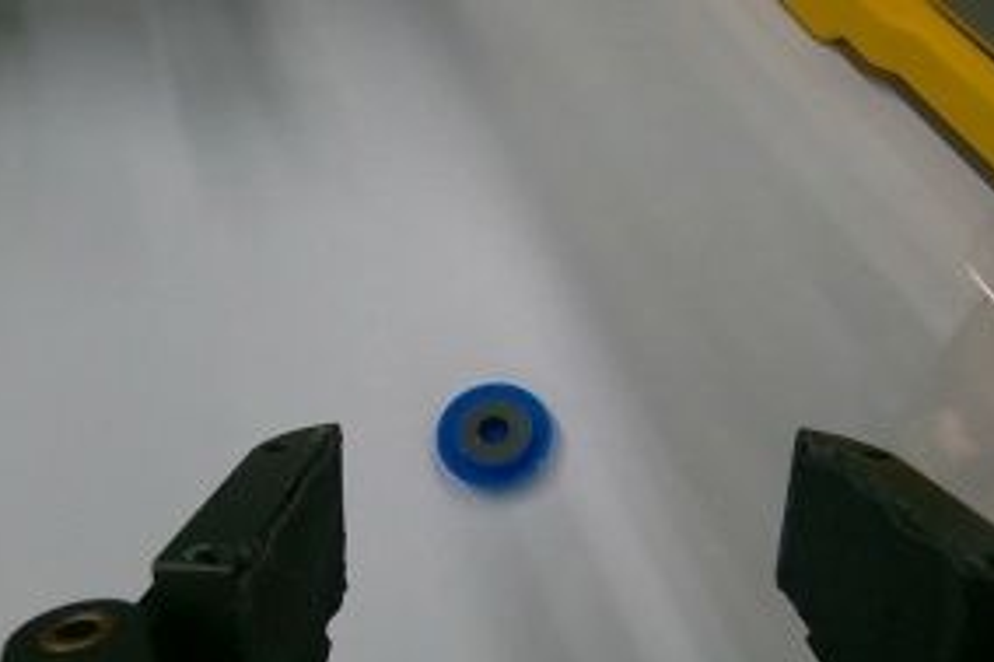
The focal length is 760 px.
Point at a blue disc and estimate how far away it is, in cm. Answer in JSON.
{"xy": [498, 422], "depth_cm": 19.6}
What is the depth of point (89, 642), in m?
0.065
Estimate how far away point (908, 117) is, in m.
0.232
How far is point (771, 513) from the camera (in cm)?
18.1
